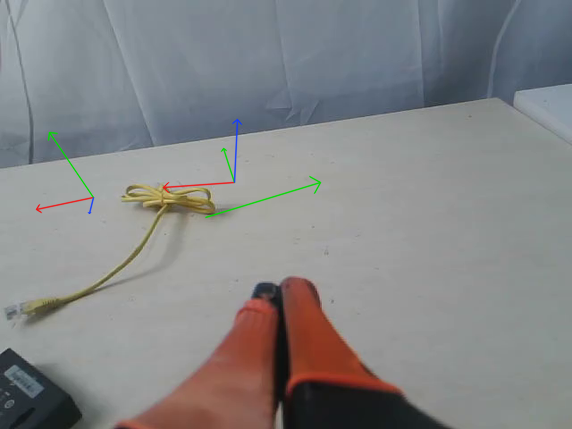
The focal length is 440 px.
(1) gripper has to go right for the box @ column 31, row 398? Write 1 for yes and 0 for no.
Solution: 0
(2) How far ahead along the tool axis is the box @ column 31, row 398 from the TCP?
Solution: 13.0 centimetres
